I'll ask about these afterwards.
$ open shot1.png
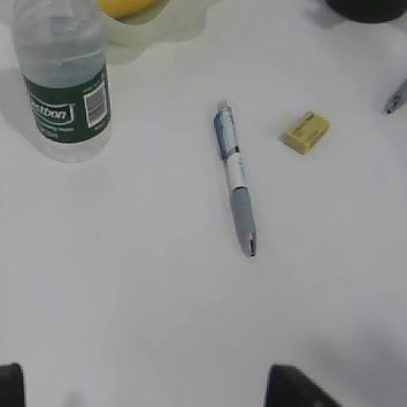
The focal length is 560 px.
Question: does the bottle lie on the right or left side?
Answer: left

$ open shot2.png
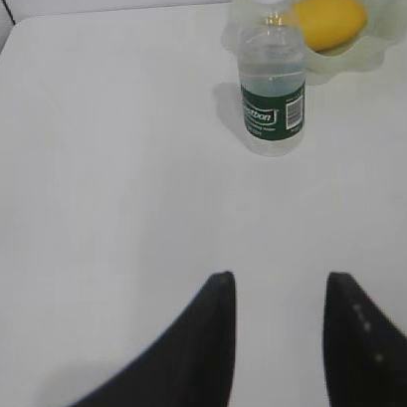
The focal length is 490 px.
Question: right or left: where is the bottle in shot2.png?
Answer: right

